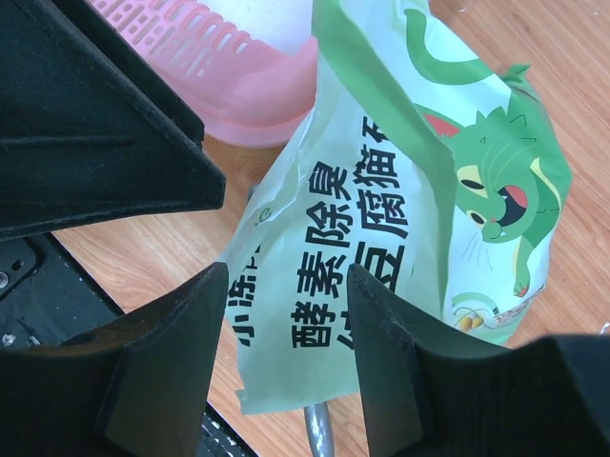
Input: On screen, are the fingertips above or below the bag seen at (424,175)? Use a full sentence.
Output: In the shot, the fingertips are below the bag seen at (424,175).
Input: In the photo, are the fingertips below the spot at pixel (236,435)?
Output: No.
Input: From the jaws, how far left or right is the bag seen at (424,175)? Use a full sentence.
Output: The lateral move that lines the hand up with the bag seen at (424,175) is 73 millimetres right.
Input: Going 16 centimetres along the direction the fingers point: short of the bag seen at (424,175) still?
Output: no
